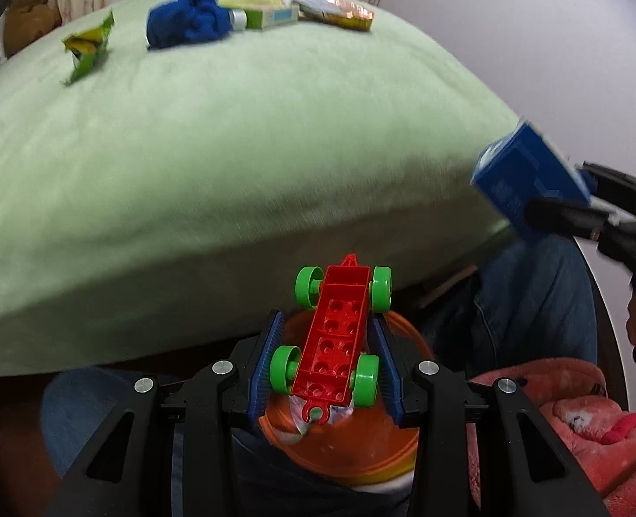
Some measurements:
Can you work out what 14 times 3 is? It's 42.
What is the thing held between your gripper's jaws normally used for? It is a toy that children normally play with by rolling it along or attaching building bricks to it.
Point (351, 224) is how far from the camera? 192 mm.
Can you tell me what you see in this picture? A gripper holds a red toy vehicle base with green wheels above an orange container, next to a bed-like surface with a pale green cover and several small items on it, while another gripper on the right holds a blue box.
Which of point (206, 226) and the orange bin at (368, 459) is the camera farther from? The orange bin at (368, 459).
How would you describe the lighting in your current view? The lighting is soft indoor light, with the lower part of the scene noticeably darker than the top.
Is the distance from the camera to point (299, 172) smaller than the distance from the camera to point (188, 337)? Yes.
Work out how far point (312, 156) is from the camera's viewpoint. 149 mm.
